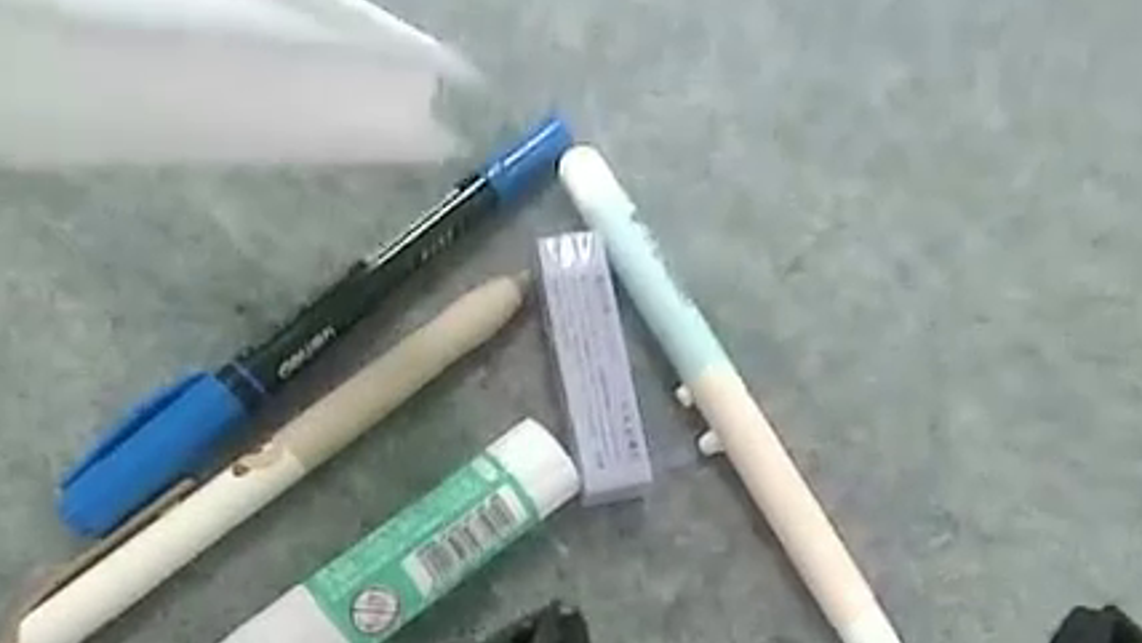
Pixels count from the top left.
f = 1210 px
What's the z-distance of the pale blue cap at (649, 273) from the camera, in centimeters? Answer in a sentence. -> The distance from the camera to the pale blue cap at (649, 273) is 28.0 centimeters.
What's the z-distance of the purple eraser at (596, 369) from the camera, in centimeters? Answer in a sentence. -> The distance from the camera to the purple eraser at (596, 369) is 27.1 centimeters.
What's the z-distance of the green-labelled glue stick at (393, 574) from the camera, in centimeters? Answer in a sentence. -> The distance from the camera to the green-labelled glue stick at (393, 574) is 24.9 centimeters.
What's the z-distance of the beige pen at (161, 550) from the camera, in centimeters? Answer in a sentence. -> The distance from the camera to the beige pen at (161, 550) is 24.6 centimeters.
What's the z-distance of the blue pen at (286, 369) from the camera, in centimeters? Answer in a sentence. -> The distance from the camera to the blue pen at (286, 369) is 26.4 centimeters.
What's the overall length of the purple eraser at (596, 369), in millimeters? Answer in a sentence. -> The span of the purple eraser at (596, 369) along its longest direction is 62 millimeters.
